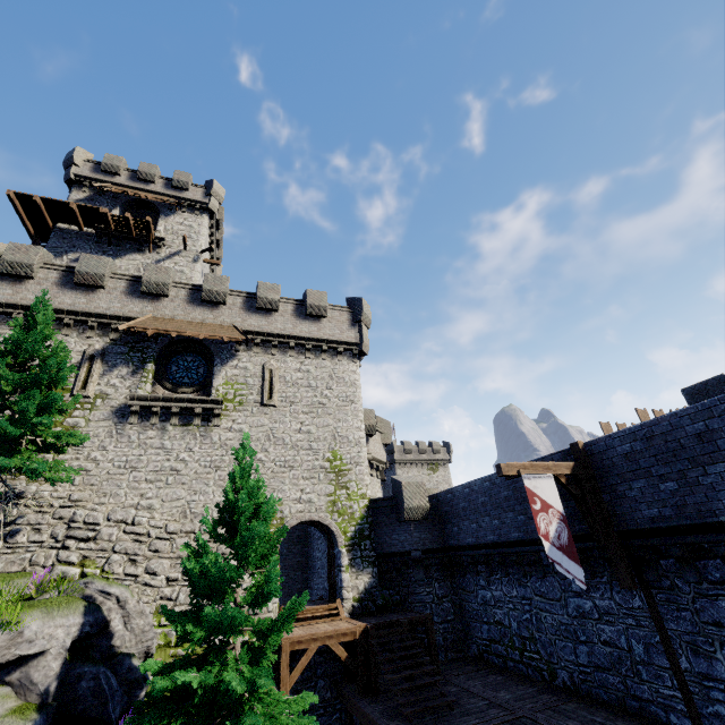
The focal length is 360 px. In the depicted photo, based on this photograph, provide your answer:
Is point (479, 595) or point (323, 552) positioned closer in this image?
point (479, 595)

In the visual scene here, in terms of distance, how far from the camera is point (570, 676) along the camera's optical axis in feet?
38.5

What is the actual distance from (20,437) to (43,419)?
99.8 inches

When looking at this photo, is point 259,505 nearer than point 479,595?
Yes

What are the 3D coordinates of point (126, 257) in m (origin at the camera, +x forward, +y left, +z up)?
(26.88, 17.51, 7.77)

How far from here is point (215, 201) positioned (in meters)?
32.0

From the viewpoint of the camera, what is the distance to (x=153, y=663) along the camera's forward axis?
7629mm

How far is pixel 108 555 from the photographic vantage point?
14.0 meters

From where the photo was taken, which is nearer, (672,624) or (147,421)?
(672,624)

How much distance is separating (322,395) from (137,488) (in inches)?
385

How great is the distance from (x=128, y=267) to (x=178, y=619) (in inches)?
1015

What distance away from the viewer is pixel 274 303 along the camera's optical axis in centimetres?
2189

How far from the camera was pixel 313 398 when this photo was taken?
20703 mm

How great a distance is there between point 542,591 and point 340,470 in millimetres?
10163

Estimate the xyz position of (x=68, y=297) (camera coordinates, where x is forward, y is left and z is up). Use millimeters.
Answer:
(18312, 14850, 3291)

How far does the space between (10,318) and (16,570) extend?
449 inches

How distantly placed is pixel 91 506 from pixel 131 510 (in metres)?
1.52

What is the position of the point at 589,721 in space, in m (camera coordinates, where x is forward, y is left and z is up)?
(9.71, -6.08, -9.60)

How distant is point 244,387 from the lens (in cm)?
1961

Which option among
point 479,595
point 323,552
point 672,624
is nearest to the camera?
point 672,624

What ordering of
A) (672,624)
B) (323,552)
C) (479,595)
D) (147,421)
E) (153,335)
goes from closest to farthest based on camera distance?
1. (672,624)
2. (479,595)
3. (147,421)
4. (153,335)
5. (323,552)

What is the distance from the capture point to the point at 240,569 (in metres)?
8.53

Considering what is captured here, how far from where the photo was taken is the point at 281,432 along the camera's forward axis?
62.9 ft
